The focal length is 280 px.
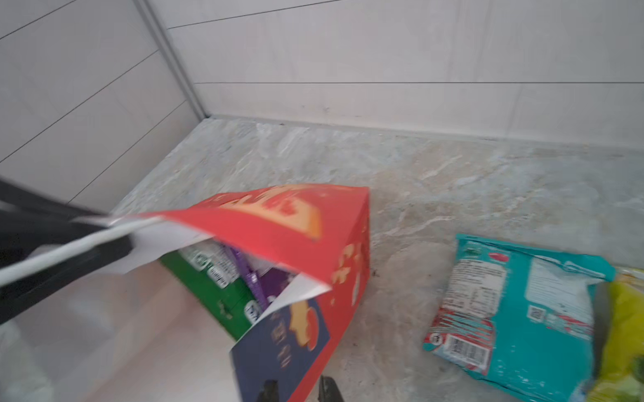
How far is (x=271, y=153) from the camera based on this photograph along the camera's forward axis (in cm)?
60.1

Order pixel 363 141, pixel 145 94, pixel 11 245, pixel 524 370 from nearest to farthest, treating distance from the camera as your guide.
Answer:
pixel 11 245 < pixel 524 370 < pixel 363 141 < pixel 145 94

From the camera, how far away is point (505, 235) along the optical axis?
1.208 ft

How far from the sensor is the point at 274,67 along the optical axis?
1.975 ft

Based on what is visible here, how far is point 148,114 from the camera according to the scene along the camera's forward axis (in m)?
0.701

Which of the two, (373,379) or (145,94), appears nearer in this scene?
(373,379)

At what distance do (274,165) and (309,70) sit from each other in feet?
0.601

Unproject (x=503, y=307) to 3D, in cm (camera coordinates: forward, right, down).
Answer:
(28.2, 17.9, 10.0)

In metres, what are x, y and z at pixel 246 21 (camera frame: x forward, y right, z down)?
(0.567, -0.152, -0.324)

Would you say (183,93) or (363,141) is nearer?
(363,141)

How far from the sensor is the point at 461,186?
433mm

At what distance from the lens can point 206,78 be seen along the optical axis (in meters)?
0.727

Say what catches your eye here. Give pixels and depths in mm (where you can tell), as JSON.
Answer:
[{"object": "green packet", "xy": [215, 299], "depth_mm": 232}, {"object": "paper bag", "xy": [279, 235]}]

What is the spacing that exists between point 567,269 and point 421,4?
36.0cm

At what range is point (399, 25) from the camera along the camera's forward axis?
45.3 centimetres

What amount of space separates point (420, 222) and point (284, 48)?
403 millimetres

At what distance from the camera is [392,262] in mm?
371

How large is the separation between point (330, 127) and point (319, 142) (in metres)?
0.050
